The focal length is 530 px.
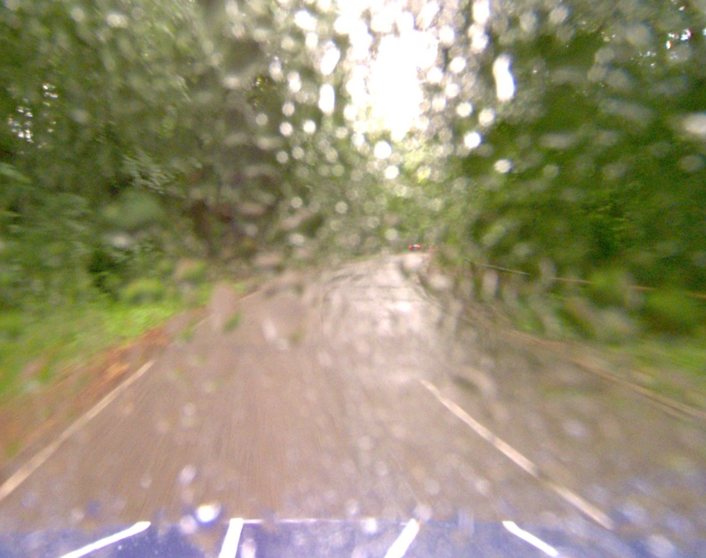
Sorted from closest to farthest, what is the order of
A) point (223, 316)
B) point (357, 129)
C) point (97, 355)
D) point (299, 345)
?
point (97, 355), point (299, 345), point (223, 316), point (357, 129)

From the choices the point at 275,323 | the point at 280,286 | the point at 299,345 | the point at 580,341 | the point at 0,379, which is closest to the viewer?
the point at 0,379

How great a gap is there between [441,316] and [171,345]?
20.9 ft

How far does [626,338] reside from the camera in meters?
10.3

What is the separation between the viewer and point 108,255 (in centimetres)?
1290

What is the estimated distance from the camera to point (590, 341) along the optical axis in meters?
10.2

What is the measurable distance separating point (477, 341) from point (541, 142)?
13298 mm

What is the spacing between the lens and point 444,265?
3043cm

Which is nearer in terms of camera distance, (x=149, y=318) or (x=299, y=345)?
(x=299, y=345)

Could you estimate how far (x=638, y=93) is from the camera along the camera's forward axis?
63.7ft

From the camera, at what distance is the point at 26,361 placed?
5.89 metres

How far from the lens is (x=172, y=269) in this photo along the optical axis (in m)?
19.0

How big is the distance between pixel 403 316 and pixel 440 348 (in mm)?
3447

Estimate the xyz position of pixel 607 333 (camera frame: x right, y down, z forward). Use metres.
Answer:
(4.26, 0.93, 10.54)

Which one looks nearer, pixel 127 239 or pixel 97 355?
pixel 97 355

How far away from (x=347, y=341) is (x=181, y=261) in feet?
47.3

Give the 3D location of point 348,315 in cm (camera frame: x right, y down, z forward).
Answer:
(-20, 81, 1234)

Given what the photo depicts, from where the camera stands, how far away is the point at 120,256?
1374 cm

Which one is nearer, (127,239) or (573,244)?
(127,239)

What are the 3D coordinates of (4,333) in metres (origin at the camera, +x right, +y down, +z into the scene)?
(-6.35, 1.04, 8.68)

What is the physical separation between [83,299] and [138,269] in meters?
2.74

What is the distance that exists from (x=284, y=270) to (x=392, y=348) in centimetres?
1944

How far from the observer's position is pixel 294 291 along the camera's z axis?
57.9 ft
